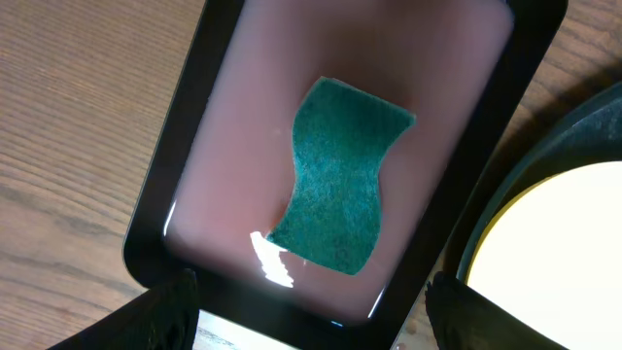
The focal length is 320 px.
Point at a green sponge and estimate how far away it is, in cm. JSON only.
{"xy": [340, 180], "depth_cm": 20.1}
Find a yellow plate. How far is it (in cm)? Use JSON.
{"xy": [554, 243], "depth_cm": 22.8}
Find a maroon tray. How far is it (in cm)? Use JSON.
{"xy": [243, 107], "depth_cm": 22.2}
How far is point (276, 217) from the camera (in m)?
0.23
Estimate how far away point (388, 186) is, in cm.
22.8
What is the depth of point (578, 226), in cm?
22.5
